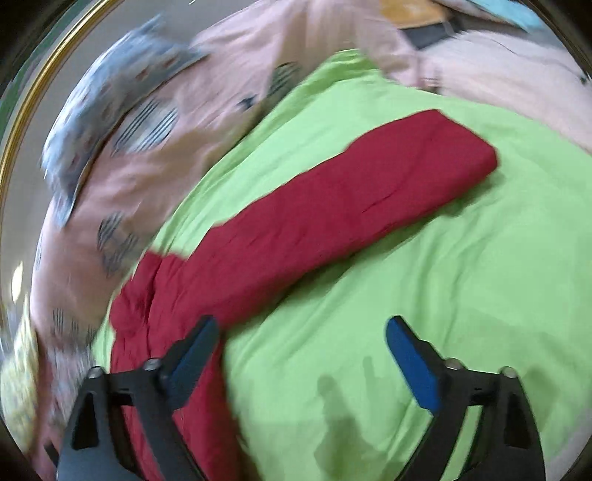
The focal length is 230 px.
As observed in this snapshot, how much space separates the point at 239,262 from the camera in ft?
0.83

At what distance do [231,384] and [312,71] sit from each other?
2.070 ft

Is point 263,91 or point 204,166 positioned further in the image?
point 204,166

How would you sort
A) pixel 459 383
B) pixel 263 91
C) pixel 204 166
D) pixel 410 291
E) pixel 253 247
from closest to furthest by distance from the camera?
pixel 459 383, pixel 410 291, pixel 253 247, pixel 263 91, pixel 204 166

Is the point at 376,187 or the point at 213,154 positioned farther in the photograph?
the point at 213,154

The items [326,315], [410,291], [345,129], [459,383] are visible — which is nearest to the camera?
[459,383]

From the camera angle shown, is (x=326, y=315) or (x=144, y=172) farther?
(x=144, y=172)

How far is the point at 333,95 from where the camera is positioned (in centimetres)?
39.8

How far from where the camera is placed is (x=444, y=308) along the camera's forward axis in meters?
0.14

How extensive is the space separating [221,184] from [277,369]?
43.2cm

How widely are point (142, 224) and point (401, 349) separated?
613 millimetres

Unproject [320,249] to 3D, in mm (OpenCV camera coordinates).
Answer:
(19, -3, 207)

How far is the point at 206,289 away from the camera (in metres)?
0.26

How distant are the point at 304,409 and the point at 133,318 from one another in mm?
491

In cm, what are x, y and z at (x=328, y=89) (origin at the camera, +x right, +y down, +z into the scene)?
(6.7, -37.8, 42.9)

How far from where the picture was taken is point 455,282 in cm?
14.2

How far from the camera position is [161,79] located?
13.84 inches

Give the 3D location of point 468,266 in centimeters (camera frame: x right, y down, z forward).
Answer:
(13.0, 1.1, 14.0)

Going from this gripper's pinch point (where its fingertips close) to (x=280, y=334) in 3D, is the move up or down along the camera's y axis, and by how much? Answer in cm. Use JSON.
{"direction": "down", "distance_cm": 4.6}

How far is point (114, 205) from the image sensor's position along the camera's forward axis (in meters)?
0.42

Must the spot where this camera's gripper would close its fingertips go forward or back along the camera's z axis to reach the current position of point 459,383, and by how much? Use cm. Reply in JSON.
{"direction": "back", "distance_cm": 7.6}

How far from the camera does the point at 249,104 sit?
44.0 centimetres

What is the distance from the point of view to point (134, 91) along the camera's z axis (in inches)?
13.04

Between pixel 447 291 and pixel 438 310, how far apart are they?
0.052ft

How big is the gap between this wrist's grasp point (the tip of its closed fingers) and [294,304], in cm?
9.7

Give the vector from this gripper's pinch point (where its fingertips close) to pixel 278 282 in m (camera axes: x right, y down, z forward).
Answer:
(-0.022, -0.007, 0.088)

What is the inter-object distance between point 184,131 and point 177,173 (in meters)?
0.10
